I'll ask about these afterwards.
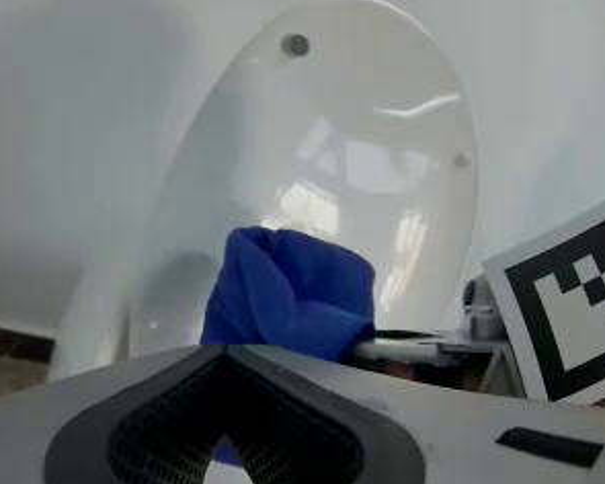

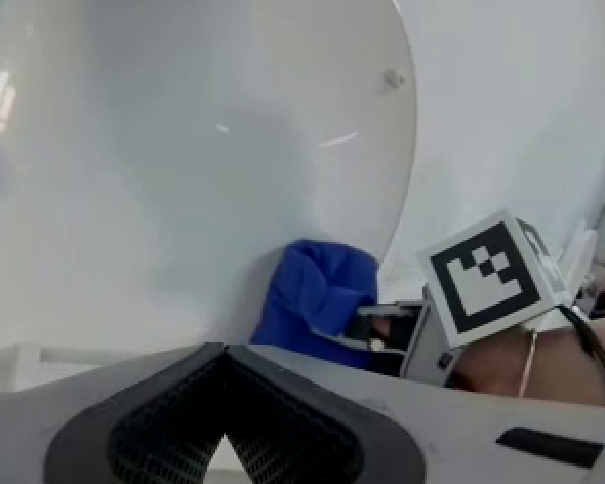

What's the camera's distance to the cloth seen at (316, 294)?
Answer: roughly 11.0 inches
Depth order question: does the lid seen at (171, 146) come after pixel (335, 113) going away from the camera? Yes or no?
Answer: no
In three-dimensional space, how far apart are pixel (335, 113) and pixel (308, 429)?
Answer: roughly 10.4 inches
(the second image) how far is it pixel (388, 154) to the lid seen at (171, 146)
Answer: roughly 8.2 inches
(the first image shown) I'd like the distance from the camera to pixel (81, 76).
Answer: roughly 13.1 inches
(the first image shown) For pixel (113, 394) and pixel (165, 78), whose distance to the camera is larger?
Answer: pixel (165, 78)
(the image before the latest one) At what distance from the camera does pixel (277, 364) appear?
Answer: roughly 4.1 inches
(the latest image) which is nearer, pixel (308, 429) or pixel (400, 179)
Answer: pixel (308, 429)
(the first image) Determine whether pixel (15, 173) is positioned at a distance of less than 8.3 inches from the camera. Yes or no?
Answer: no
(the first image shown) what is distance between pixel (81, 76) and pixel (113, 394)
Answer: roughly 18.5 inches
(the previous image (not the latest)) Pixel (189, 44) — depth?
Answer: roughly 15.3 inches
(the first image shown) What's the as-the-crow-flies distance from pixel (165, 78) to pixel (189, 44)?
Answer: roughly 2.7 inches
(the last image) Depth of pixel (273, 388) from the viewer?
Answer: roughly 3.4 inches
